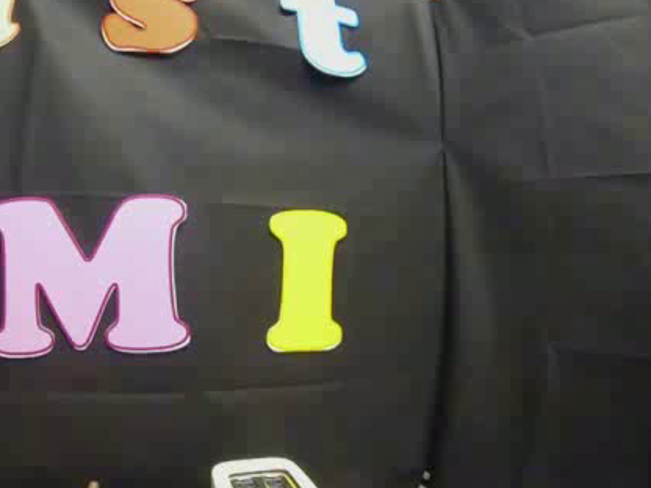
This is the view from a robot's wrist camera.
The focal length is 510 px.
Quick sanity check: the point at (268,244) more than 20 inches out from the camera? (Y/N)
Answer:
Y
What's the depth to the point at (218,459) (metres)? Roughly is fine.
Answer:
Approximately 0.93 metres.
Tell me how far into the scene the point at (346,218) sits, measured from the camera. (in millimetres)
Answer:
It's roughly 1134 millimetres from the lens.
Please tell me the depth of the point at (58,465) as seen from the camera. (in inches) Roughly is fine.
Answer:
It's about 30 inches away.
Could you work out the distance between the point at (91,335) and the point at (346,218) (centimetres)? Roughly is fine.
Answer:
Just about 61 centimetres.
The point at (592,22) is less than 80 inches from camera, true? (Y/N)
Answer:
Y
